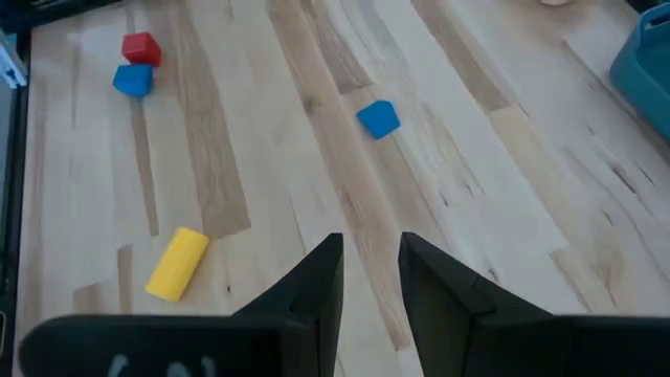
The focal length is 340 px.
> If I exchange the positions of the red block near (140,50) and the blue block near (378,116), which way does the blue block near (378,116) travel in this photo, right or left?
left
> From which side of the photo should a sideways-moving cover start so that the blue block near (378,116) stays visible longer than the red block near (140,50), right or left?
left
